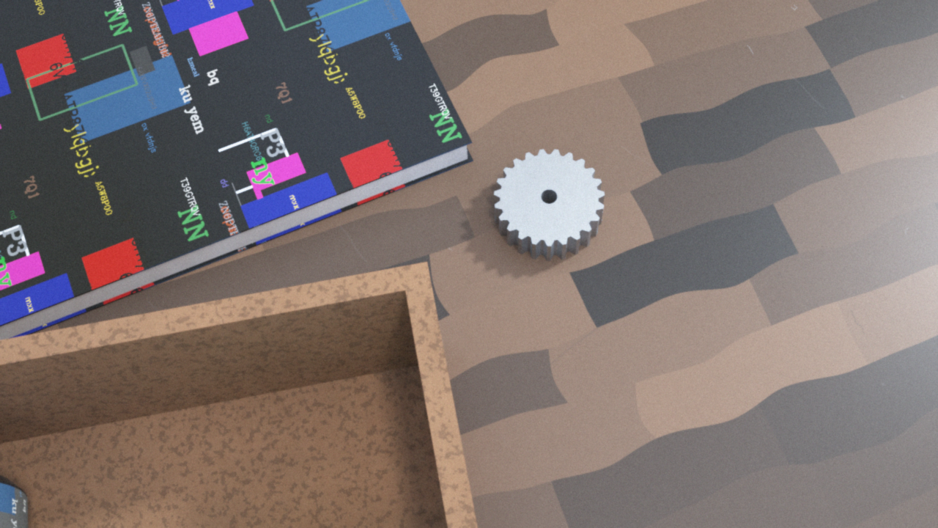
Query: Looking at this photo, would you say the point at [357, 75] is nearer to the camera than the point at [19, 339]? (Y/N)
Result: N
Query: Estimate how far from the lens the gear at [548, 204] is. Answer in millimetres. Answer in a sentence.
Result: Its depth is about 484 mm.
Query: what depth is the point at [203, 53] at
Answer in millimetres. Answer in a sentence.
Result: I'd say 521 mm.
